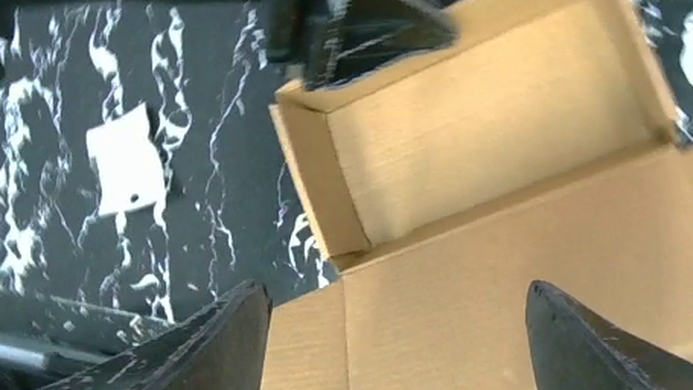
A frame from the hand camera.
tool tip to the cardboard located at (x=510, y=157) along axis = 16.1 centimeters
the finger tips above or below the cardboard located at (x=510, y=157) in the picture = Below
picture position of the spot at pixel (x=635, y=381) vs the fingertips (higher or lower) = Lower
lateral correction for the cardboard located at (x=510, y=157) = Right
